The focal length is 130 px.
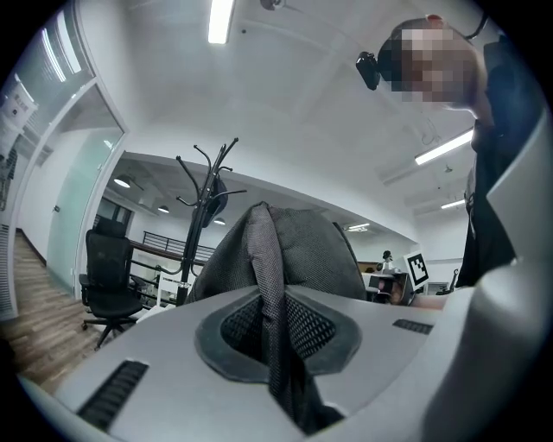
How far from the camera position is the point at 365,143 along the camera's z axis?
2184 mm

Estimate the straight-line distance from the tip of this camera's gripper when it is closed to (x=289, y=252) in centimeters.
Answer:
2.7

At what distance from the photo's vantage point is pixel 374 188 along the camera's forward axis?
273.3 centimetres

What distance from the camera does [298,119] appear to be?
2058 millimetres

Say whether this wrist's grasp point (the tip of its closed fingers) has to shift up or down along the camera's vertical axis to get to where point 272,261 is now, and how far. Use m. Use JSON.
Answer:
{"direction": "up", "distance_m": 0.020}

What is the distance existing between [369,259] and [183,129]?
684.0 centimetres

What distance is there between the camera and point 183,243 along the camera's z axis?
214.82 inches

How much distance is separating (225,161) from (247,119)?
3.229ft

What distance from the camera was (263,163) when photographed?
176.6 centimetres

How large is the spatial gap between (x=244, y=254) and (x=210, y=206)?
0.567m

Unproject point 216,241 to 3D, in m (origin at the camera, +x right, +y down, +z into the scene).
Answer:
(-2.782, 0.946, 5.913)

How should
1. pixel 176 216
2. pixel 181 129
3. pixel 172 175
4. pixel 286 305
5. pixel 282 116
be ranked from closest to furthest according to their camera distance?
pixel 286 305, pixel 181 129, pixel 282 116, pixel 172 175, pixel 176 216

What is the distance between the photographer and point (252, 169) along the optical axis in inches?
66.24

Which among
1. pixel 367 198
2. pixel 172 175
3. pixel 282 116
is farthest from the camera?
pixel 172 175

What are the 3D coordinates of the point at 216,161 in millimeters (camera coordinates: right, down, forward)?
(-303, -317, 612)

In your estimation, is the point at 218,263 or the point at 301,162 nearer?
the point at 218,263

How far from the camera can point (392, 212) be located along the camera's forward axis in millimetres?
2917

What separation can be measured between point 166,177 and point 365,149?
5788mm

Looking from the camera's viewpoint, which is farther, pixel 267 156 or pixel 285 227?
pixel 267 156

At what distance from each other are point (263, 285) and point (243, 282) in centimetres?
2.1

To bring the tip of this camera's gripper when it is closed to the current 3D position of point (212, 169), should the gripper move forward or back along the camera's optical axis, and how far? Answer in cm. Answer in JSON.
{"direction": "forward", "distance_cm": 48.9}

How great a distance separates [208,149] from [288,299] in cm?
200.6

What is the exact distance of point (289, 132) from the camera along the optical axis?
207.1cm

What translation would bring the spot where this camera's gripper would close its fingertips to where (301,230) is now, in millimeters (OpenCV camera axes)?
(20, -44, 20)

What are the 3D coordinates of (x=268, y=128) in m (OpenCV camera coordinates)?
(-0.106, -1.603, 1.949)

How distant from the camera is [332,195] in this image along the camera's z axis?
2.105m

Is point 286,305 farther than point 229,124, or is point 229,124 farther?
point 229,124
